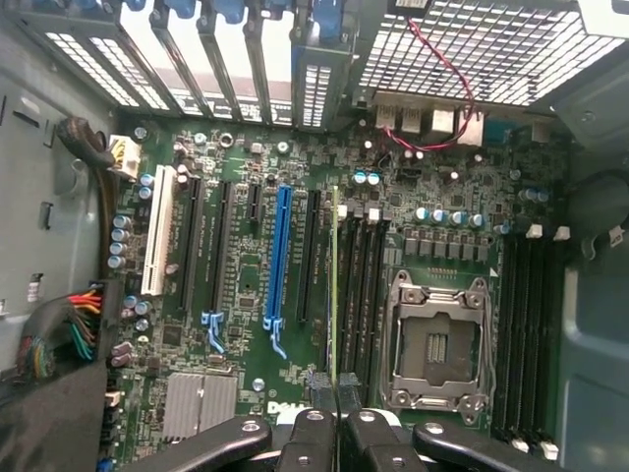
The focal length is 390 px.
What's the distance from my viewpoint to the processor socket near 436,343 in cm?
27.0 centimetres
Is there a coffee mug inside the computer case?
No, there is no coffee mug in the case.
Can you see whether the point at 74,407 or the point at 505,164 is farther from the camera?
The point at 505,164
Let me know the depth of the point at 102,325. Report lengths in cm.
24.0 centimetres
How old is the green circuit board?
I can't tell the circuit board's age from the photo.
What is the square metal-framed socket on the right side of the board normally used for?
Holding a computer's processor
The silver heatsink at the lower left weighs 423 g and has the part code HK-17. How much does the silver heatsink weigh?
The silver heatsink weighs 423 g.
